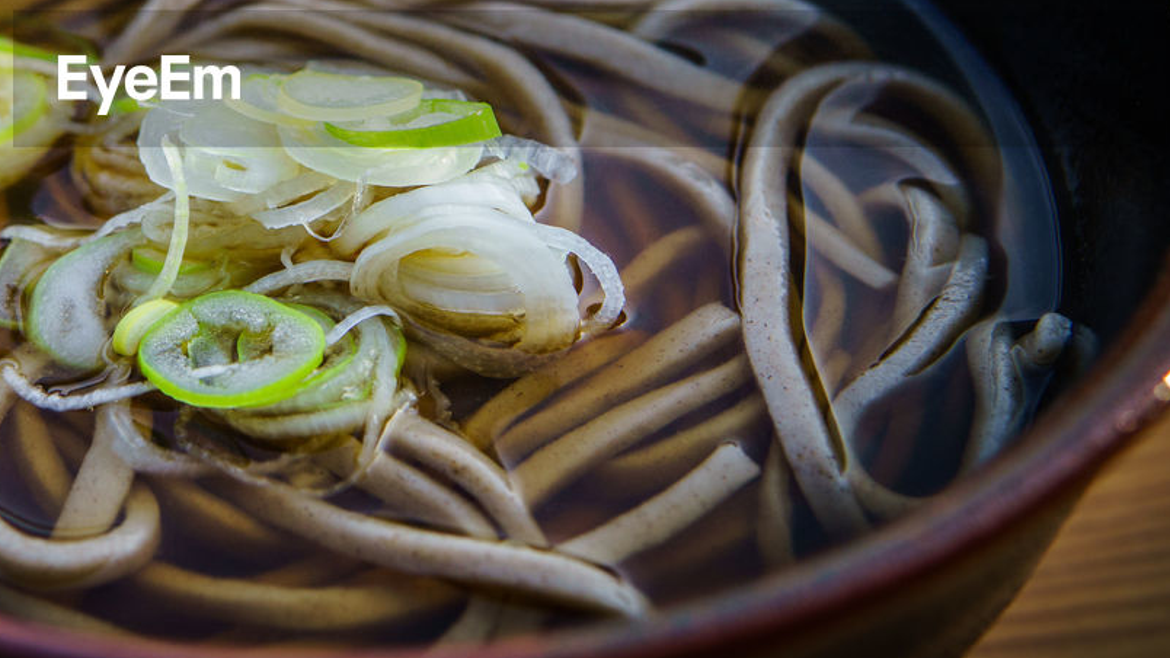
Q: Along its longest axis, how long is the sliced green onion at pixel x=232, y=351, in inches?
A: ~0.7 inches
